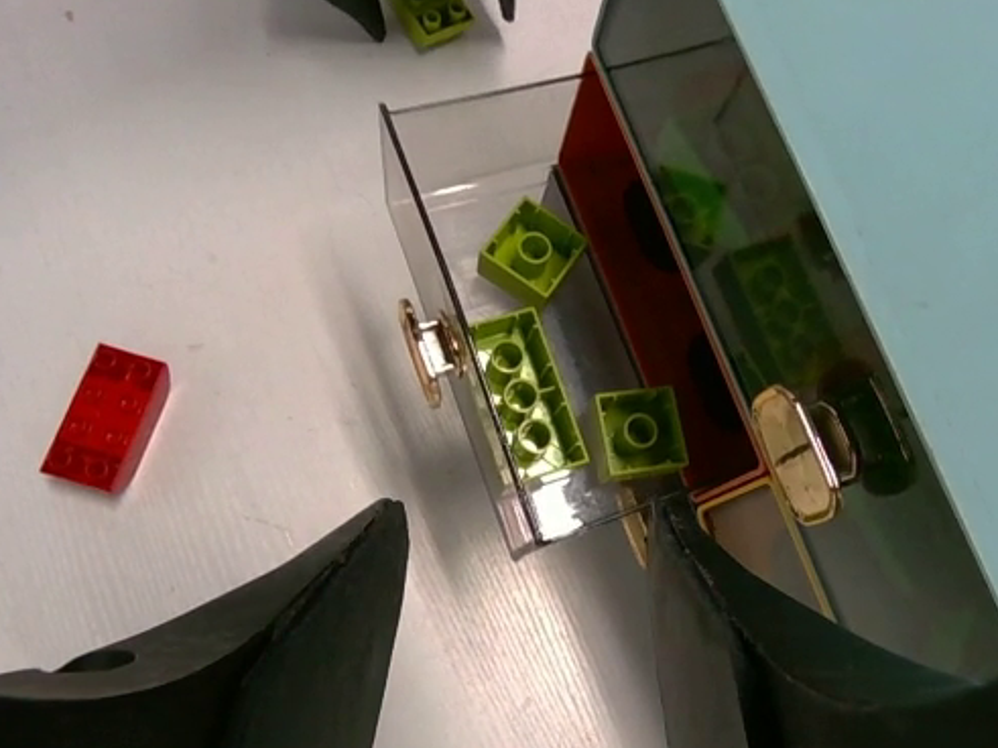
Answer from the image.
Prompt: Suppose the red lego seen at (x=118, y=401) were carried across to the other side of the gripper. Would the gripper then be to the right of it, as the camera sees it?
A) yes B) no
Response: B) no

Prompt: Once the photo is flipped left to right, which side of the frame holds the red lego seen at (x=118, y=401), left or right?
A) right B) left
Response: A) right

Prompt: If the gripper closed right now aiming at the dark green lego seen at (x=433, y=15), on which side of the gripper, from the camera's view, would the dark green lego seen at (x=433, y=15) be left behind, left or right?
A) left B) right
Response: A) left

